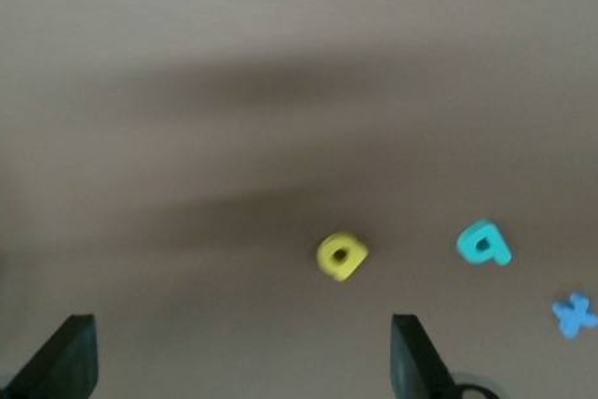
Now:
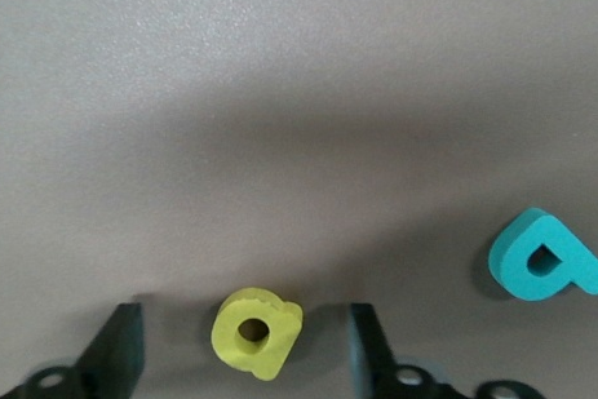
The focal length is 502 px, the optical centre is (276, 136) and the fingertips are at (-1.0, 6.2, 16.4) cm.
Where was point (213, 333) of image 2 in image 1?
[319, 253]
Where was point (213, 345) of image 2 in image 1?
[317, 259]
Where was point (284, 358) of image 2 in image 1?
[353, 270]
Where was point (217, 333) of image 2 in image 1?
[324, 251]
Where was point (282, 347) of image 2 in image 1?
[352, 265]
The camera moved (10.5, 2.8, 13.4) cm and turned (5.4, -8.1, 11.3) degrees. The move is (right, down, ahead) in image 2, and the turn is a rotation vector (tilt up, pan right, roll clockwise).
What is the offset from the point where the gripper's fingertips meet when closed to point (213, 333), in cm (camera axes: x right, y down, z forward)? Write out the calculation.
Match in image 1: (319, 253)
Lens distortion: small
Corrected for the turn = (319, 253) rotated by (-5.4, 8.1, -11.3) degrees = (422, 289)
Disparity in x = 422 - 213 = 209 px
Pixels from centre = 422 - 276 = 146 px
Depth = (focal length * move right - pixels from centre * move ahead) / disparity = (502 * 10.5 - 146 * 13.4) / 209 = (5271 - 1956.4) / 209 = 3314.6 / 209 = 15.9 cm
Right of the camera = (x - centre x) * depth / focal length = (213 - 276) * 15.9 / 502 = -2.0 cm
Down from the camera = (y - centre y) * depth / focal length = (333 - 136) * 15.9 / 502 = 6.2 cm
Offset = (right, down, depth) - fingertips = (-2.0, 6.2, 15.9) - (-1.0, 6.2, 16.4) = (-1.0, 0.0, -0.5) cm
If I closed now, would that point be between the fingertips? yes
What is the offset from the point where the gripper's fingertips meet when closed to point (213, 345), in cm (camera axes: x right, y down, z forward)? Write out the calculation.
Match in image 1: (317, 259)
Lens distortion: small
Corrected for the turn = (317, 259) rotated by (-5.4, 8.1, -11.3) degrees = (421, 296)
Disparity in x = 421 - 213 = 208 px
Pixels from centre = 421 - 276 = 145 px
Depth = (focal length * move right - pixels from centre * move ahead) / disparity = (502 * 10.5 - 145 * 13.4) / 208 = (5271 - 1943) / 208 = 3328 / 208 = 16.0 cm
Right of the camera = (x - centre x) * depth / focal length = (213 - 276) * 16.0 / 502 = -2.0 cm
Down from the camera = (y - centre y) * depth / focal length = (345 - 136) * 16.0 / 502 = 6.7 cm
Offset = (right, down, depth) - fingertips = (-2.0, 6.7, 16.0) - (-1.0, 6.2, 16.4) = (-1.0, 0.5, -0.4) cm
If I closed now, would that point be between the fingertips? yes
